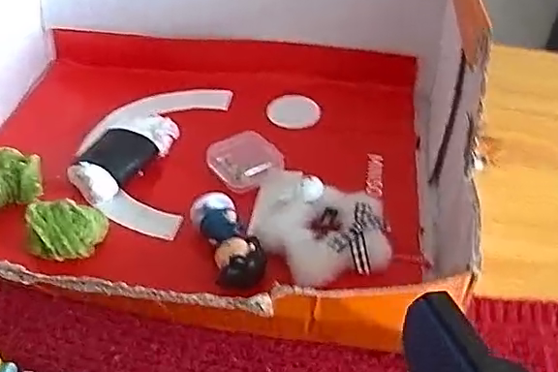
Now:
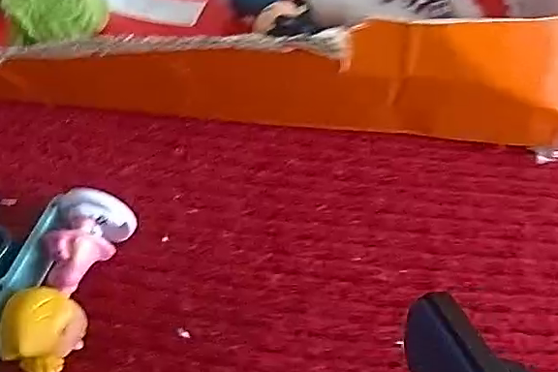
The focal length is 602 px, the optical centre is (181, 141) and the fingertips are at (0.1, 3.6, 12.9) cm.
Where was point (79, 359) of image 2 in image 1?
out of view
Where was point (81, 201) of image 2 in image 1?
out of view
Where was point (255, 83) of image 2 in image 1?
[210, 315]
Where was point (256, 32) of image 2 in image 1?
[214, 266]
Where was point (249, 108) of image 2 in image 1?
[206, 320]
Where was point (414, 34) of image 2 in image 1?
[318, 301]
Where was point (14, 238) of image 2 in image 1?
out of view
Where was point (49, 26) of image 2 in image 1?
[62, 242]
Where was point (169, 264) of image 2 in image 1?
out of view
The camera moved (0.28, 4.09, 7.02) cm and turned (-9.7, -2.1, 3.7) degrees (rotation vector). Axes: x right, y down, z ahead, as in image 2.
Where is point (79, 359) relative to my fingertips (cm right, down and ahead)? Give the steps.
Same point in image 1: out of view, so can't triangulate
Depth ≈ 13.9 cm
Right of the camera ≈ -2.5 cm
Down from the camera ≈ 5.4 cm
Offset = (right, down, depth) - fingertips = (-2.5, 5.4, 13.9) - (0.1, 3.6, 12.9) = (-2.6, 1.8, 1.0) cm
If I closed now, would that point be between the fingertips? no
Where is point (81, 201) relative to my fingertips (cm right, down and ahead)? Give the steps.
Same point in image 1: out of view, so can't triangulate
Depth ≈ 15.3 cm
Right of the camera = (x - centre x) × depth / focal length = (81 - 181) × 15.3 / 602 = -2.5 cm
Down from the camera = (y - centre y) × depth / focal length = (201 - 141) × 15.3 / 602 = 1.5 cm
Offset = (right, down, depth) - fingertips = (-2.5, 1.5, 15.3) - (0.1, 3.6, 12.9) = (-2.6, -2.1, 2.4) cm
If I closed now, would that point be between the fingertips? no
